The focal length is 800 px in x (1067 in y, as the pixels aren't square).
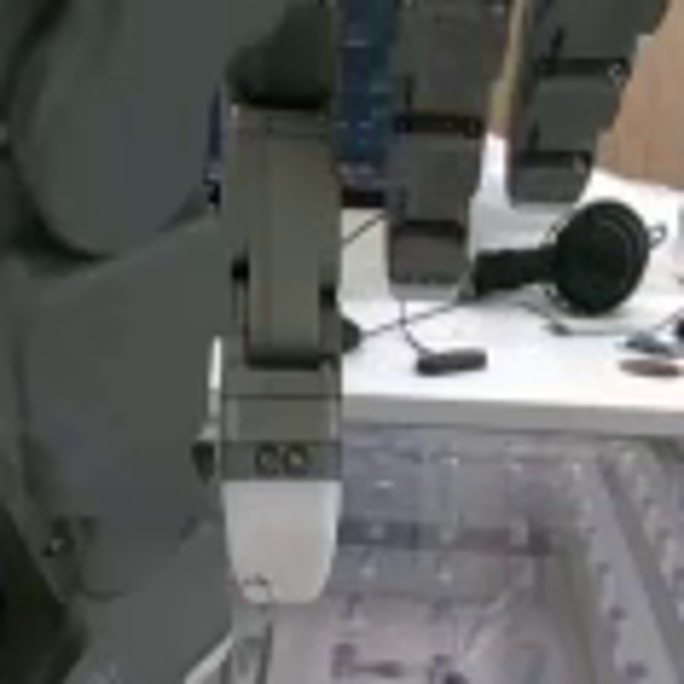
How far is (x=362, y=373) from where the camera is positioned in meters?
0.69

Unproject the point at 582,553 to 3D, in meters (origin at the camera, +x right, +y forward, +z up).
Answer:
(0.078, 0.249, -0.052)

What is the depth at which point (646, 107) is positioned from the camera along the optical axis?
2.27 m

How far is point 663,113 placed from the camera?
7.459ft

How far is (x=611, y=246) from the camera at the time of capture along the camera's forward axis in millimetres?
873

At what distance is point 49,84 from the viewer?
6.5 centimetres

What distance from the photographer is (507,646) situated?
20.3cm

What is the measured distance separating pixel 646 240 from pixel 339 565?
0.76 meters

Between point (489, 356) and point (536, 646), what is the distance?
55.0cm

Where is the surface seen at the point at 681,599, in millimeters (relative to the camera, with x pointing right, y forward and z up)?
(99, 220, -57)

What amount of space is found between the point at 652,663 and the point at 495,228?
84.9 centimetres

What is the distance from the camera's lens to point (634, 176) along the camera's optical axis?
90.33 inches

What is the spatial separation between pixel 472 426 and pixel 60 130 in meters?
0.58

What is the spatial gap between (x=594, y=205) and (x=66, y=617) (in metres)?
0.80

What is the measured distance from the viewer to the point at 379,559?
0.25 metres

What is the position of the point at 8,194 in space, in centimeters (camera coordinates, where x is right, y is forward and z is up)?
(-2.7, 6.9, 0.9)

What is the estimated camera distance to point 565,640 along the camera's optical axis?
0.671 ft
